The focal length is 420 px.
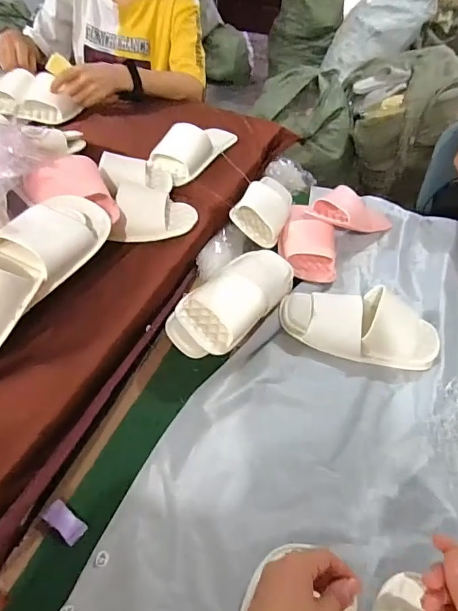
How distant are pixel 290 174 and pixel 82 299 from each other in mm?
585

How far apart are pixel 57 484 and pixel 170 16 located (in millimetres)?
1098

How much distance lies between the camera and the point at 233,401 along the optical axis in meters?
0.551

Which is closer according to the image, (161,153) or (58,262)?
(58,262)

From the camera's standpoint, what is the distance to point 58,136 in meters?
0.699

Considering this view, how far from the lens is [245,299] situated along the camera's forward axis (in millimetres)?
578

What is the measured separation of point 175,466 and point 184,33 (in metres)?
1.028

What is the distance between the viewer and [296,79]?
2012 millimetres

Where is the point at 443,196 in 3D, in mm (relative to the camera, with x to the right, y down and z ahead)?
(588, -298, 1161)

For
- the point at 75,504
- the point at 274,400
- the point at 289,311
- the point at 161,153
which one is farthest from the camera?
the point at 161,153

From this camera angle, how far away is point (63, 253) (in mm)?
474

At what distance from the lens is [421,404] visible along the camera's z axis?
57.5 centimetres

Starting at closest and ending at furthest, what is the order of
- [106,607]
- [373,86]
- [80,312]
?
[106,607], [80,312], [373,86]

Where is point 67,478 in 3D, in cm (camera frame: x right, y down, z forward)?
(-17.9, 19.3, 47.1)

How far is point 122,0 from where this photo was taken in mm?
1086

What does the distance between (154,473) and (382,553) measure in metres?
0.255

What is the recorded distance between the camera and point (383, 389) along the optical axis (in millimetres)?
594

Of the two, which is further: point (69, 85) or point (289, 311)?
point (69, 85)

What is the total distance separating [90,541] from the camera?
42.1 cm

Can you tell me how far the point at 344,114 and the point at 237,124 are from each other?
1327 mm

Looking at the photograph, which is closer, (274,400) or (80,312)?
(80,312)

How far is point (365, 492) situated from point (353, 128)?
1968mm

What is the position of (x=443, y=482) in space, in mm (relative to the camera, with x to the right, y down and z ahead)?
(256, 212, 506)
